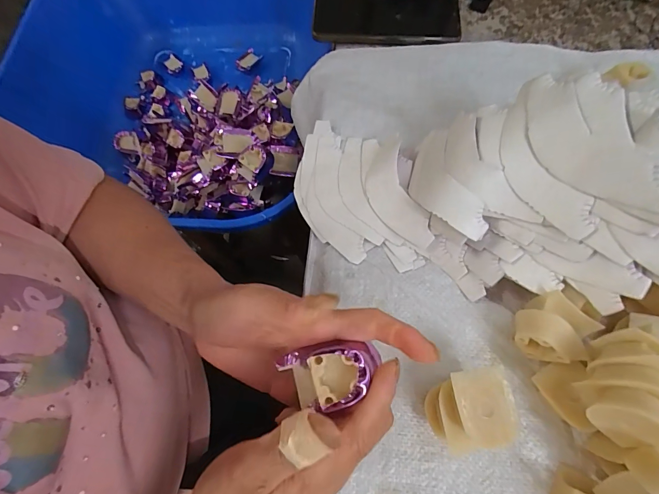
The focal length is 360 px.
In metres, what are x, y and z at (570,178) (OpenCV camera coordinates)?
(0.158, -0.045, 0.233)

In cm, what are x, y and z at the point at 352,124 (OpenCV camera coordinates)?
(2.3, -12.1, 35.5)

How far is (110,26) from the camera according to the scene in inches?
28.03

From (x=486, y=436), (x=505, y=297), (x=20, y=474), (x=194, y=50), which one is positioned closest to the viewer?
(x=20, y=474)

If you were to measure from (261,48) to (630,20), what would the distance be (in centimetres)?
61.5

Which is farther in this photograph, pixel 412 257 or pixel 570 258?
pixel 412 257

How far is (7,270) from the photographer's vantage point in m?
0.190

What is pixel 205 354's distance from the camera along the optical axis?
232mm

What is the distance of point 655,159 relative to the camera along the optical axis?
20.2 centimetres

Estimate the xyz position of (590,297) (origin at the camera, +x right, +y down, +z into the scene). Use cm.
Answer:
(18.0, 3.5, 24.2)

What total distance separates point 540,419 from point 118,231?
13.28 inches

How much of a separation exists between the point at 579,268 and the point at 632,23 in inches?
14.28

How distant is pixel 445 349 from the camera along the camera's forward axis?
28.0cm

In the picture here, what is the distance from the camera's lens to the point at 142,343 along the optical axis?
0.930 feet

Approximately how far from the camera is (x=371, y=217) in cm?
31.4

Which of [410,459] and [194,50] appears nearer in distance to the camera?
[410,459]

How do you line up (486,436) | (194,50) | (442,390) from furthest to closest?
1. (194,50)
2. (442,390)
3. (486,436)

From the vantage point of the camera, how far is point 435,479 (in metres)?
0.247

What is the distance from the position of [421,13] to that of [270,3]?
0.414 metres

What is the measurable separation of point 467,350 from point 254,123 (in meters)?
0.397

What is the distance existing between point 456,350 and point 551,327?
71 mm

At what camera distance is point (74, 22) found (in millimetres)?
670

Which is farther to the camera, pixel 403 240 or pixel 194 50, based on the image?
pixel 194 50
